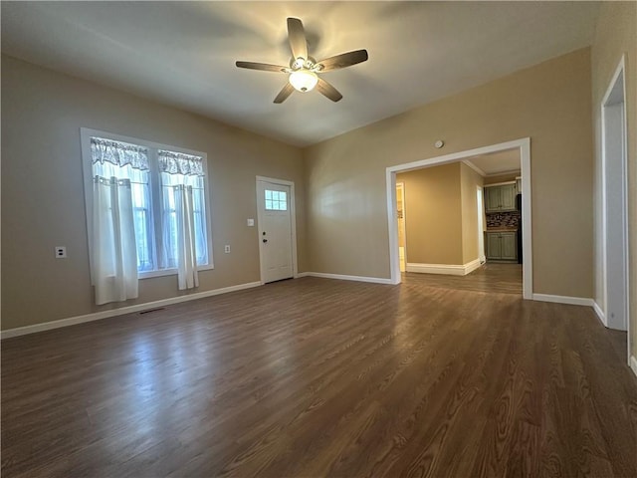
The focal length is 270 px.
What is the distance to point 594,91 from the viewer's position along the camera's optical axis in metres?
2.86

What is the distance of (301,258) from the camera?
20.1 feet

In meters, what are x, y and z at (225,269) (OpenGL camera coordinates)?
(-1.63, -0.53, -4.71)

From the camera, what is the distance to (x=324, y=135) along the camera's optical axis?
18.0 ft

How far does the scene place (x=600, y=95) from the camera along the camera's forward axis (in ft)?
8.36

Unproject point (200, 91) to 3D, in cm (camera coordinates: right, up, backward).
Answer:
(-158, 198, -361)

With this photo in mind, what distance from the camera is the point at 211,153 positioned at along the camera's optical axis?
14.9 feet

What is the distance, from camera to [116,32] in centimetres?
252

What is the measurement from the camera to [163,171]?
3.96m

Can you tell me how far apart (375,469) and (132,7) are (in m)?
3.57

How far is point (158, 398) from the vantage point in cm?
162

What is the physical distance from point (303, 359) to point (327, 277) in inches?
149

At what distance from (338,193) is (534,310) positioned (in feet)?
11.9

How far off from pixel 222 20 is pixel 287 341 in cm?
295

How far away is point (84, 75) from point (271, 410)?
423cm

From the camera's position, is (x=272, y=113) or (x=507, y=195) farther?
(x=507, y=195)

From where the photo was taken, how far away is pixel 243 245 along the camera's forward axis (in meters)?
4.99

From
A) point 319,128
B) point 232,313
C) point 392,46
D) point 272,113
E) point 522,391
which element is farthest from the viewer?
point 319,128

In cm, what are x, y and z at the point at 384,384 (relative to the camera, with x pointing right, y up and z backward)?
(41, -90, -166)

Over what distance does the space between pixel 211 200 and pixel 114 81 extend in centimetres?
191

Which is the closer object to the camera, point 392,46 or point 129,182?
point 392,46

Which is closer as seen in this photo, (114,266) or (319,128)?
(114,266)

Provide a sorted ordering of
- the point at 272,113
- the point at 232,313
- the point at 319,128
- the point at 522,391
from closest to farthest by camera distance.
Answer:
the point at 522,391 → the point at 232,313 → the point at 272,113 → the point at 319,128
